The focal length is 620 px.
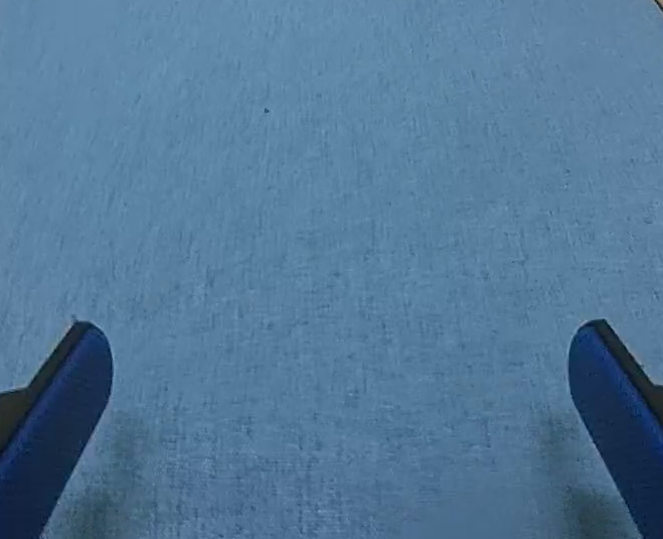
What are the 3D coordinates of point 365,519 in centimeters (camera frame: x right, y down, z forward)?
(0.7, 5.3, 12.2)

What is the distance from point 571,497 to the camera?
0.401 feet

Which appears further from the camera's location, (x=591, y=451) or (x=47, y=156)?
(x=47, y=156)

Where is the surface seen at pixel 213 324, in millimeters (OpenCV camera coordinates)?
(-29, 14, 149)

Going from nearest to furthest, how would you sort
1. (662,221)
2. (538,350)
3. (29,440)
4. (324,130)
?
(29,440) < (538,350) < (662,221) < (324,130)

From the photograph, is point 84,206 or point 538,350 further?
point 84,206

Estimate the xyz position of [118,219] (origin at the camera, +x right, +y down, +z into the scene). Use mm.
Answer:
(-61, -13, 168)

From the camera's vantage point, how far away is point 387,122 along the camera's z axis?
18.9 cm

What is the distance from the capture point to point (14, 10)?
237 mm

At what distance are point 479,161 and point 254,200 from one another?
2.66 inches

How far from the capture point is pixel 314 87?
0.654 feet

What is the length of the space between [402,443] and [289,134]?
101mm

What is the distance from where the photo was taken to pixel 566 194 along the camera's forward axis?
0.558ft

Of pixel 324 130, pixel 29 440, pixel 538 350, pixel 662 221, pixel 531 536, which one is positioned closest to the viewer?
pixel 29 440

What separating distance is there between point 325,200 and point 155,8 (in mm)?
127

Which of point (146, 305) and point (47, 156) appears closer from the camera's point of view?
point (146, 305)

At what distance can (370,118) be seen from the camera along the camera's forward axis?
0.190 meters

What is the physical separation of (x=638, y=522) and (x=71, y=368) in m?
0.098

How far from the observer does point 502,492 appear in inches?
4.89

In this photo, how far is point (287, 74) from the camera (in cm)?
20.4

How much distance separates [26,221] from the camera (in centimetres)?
16.8

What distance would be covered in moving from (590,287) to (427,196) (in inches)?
2.04

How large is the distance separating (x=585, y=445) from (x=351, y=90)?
0.434 ft
